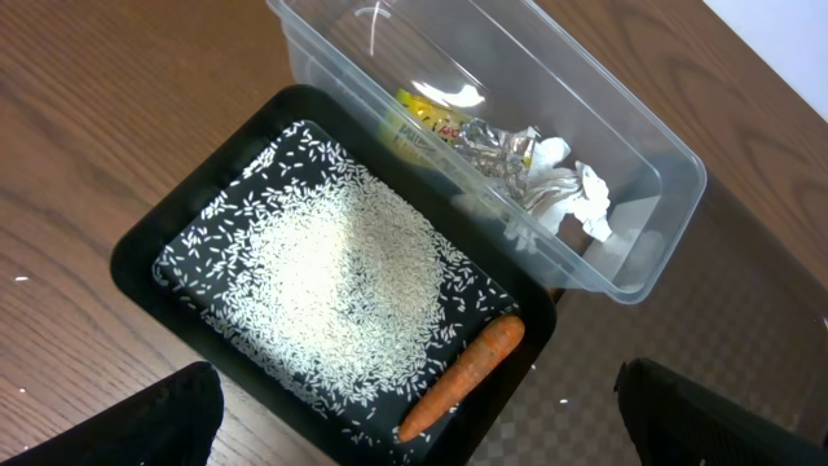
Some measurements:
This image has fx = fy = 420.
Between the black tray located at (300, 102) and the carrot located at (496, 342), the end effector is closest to the carrot.
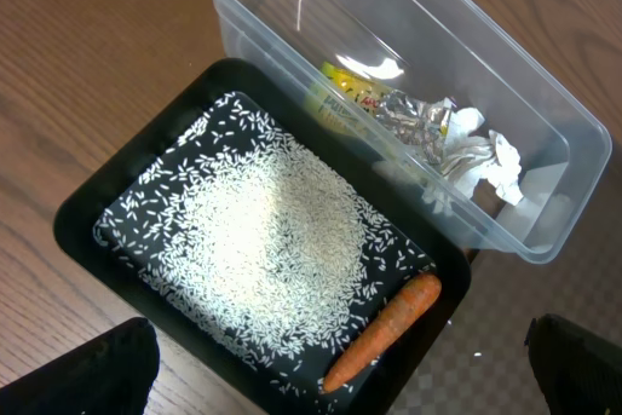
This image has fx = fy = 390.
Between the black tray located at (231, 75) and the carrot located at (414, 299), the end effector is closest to the carrot.
